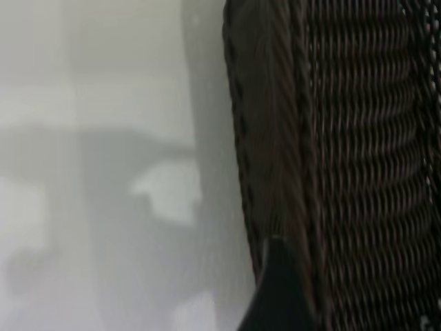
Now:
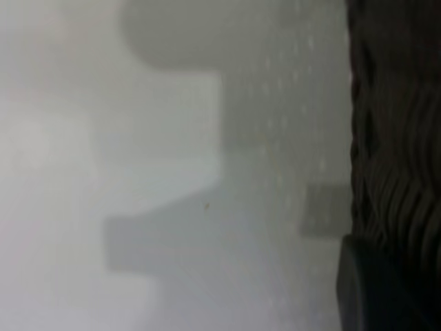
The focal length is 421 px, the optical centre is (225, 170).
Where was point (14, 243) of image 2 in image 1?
[29, 205]
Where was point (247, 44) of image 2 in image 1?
[189, 81]
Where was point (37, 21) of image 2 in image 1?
[63, 59]
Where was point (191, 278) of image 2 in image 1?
[154, 229]
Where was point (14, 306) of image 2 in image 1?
[23, 255]
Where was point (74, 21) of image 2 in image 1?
[87, 61]
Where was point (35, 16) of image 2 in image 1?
[62, 57]
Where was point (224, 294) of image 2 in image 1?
[176, 241]
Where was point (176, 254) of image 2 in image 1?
[144, 212]
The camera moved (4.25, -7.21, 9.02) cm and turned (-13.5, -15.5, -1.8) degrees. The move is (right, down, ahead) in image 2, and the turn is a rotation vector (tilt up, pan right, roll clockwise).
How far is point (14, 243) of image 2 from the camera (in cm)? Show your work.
In image 1: (29, 205)
Lens distortion: small
Without the rotation = (29, 205) rotated by (13.5, 15.5, 1.8) degrees = (155, 102)
Shift in x = 155 - 14 = 141 px
Pixels from centre = 155 - 225 = -70 px
Depth = (focal length × move right - pixels from centre × move ahead) / shift = (421 × 4.25 - (-70) × 9.02) / 141 = (1789.25 - (-631.4)) / 141 = 2420.65 / 141 = 17.2 cm
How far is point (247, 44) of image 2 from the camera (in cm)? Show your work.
In image 1: (189, 81)
Lens distortion: small
Without the rotation = (189, 81) rotated by (13.5, 15.5, 1.8) degrees = (311, -32)
Shift in y = -32 - 44 = -76 px
Pixels from centre = -32 - 170 = -202 px
Depth = (focal length × move down - pixels from centre × move ahead) / shift = (421 × (-7.21) - (-202) × 9.02) / (-76) = (-3035.41 - (-1822.04)) / (-76) = -1213.37 / (-76) = 16.0 cm
